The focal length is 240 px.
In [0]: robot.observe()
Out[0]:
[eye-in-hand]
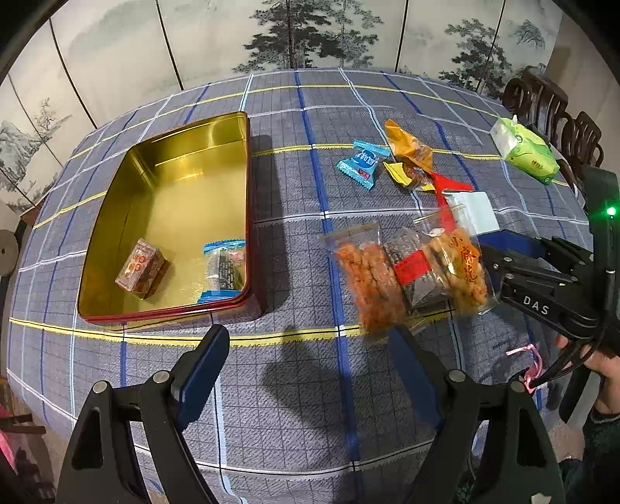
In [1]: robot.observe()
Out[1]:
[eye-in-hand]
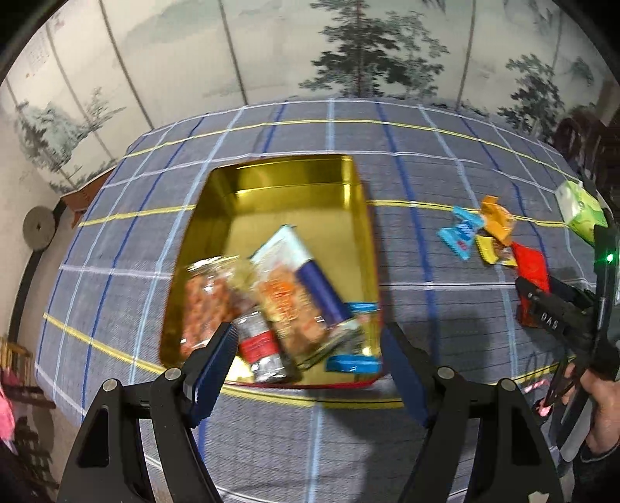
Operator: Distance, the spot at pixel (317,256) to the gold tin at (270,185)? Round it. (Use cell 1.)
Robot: 5 in
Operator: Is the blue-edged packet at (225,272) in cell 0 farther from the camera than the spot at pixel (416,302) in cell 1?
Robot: Nope
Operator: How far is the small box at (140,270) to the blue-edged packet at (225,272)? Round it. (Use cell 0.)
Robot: 3 in
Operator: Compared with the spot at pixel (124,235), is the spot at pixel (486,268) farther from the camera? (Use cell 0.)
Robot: Nope
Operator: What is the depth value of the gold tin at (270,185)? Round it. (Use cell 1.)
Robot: 12 in
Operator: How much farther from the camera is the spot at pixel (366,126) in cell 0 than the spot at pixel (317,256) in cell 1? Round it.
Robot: 2 in
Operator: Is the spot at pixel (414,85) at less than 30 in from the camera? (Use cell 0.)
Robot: Yep
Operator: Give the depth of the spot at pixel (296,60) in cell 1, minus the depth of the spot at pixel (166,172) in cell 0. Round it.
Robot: 16 in
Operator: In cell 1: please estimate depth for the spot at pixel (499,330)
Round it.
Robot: 7 in
